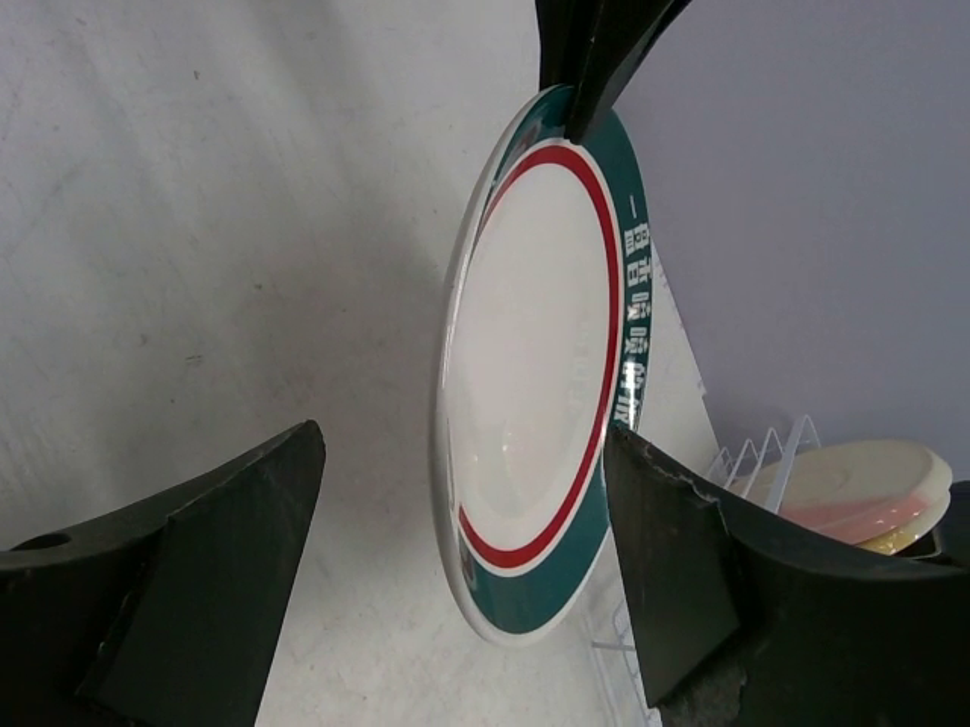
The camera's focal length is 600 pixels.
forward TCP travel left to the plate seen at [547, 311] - 9 centimetres
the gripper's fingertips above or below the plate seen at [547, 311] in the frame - below
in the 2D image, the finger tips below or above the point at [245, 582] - above
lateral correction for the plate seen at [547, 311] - right
